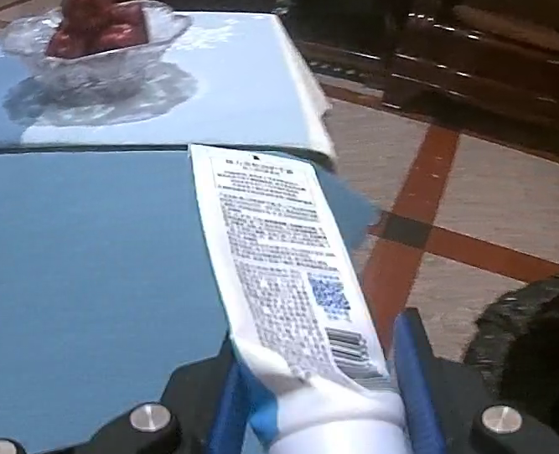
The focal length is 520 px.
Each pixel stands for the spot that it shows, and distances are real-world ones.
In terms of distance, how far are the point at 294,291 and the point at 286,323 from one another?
0.012 meters

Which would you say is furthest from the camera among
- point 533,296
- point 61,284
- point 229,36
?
point 229,36

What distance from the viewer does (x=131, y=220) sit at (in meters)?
0.453

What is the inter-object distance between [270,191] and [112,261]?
0.941 ft

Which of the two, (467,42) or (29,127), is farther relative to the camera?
(467,42)

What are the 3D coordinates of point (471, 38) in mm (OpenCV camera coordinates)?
(666, -662, 1633)

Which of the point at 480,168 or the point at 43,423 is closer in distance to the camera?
the point at 43,423

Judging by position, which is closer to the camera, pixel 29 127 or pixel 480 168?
pixel 29 127

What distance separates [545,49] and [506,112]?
27.8 centimetres

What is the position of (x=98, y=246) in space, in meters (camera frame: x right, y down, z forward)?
(-0.155, 0.018, 0.422)

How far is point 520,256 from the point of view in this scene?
124.4 centimetres

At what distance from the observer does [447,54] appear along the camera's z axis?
66.93 inches

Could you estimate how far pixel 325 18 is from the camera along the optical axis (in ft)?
7.324

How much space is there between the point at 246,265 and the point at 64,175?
0.435 metres

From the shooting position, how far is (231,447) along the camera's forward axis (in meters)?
0.085

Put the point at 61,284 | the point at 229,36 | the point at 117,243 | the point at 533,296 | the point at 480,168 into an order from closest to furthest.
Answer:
1. the point at 533,296
2. the point at 61,284
3. the point at 117,243
4. the point at 229,36
5. the point at 480,168

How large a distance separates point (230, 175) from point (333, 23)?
7.395 feet

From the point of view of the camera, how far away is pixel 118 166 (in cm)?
52.0

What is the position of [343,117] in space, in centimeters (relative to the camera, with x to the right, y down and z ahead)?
(22.5, -38.9, 179.8)

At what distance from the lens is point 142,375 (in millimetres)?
326

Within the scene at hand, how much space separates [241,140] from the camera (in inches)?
22.82

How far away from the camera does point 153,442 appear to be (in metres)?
0.074
